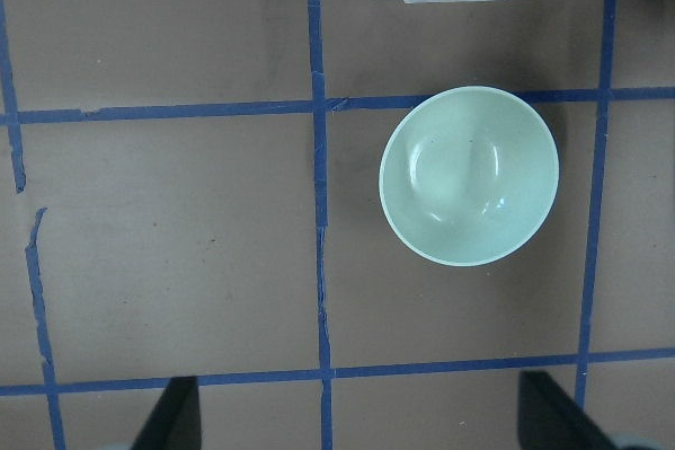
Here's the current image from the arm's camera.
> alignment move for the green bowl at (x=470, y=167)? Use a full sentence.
To aim the arm at the green bowl, jog it 11.7 centimetres right and 5.0 centimetres up.
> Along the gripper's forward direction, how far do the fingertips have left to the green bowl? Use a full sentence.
Counting only the direction the gripper points, the green bowl is ahead of the jaw tips by 29.1 centimetres.
